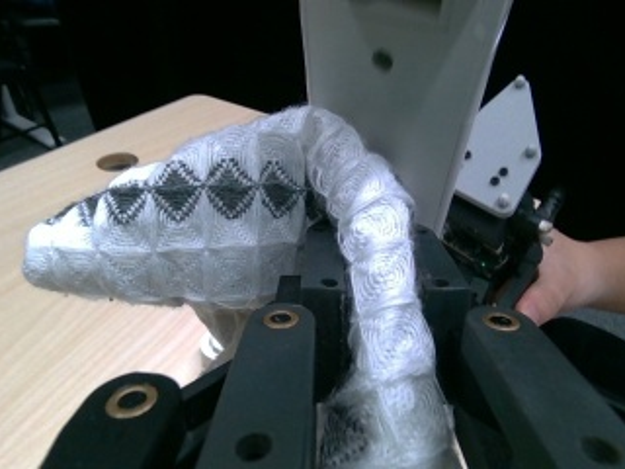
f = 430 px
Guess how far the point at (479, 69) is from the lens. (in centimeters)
Approx. 9.4 centimeters.
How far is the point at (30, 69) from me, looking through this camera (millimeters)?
Approx. 1421 millimeters.
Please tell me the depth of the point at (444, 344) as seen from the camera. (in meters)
Approx. 0.079 meters.
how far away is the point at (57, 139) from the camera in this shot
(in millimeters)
Approx. 1526 millimeters.
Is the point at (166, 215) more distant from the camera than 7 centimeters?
Yes.
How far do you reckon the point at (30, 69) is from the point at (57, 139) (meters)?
Approx. 0.234 meters.
